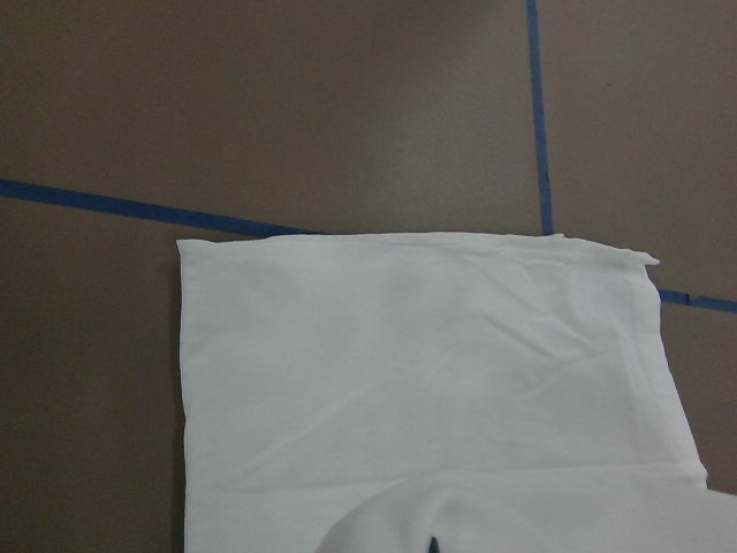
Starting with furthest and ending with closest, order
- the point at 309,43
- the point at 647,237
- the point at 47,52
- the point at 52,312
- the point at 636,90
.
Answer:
1. the point at 636,90
2. the point at 647,237
3. the point at 309,43
4. the point at 47,52
5. the point at 52,312

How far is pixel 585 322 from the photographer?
38.6cm

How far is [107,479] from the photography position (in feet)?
0.90

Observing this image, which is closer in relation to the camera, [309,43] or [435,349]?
[435,349]

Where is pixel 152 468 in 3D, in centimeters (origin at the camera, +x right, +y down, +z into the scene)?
(-11.4, 9.9, 28.2)

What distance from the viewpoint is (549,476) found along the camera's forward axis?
342 millimetres

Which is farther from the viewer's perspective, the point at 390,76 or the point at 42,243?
the point at 390,76

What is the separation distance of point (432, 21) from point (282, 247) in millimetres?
234

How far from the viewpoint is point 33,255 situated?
0.29 meters

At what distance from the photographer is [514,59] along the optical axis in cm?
44.3

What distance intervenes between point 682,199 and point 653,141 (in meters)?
0.06

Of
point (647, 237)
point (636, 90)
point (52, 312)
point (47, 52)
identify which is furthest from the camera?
point (636, 90)

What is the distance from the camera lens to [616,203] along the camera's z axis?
0.43 metres

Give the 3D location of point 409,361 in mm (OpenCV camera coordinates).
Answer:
(25, 51, 337)

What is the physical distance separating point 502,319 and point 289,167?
0.578 ft

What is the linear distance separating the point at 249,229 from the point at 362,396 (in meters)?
0.12

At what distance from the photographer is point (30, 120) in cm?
31.3

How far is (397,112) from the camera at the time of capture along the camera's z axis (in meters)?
0.39

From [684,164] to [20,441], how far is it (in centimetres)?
52.7

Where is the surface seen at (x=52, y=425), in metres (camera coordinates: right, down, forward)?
(-0.162, 0.075, 0.274)

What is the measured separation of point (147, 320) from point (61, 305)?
45 mm

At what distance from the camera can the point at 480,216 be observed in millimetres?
389

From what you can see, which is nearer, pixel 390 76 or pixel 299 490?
pixel 299 490
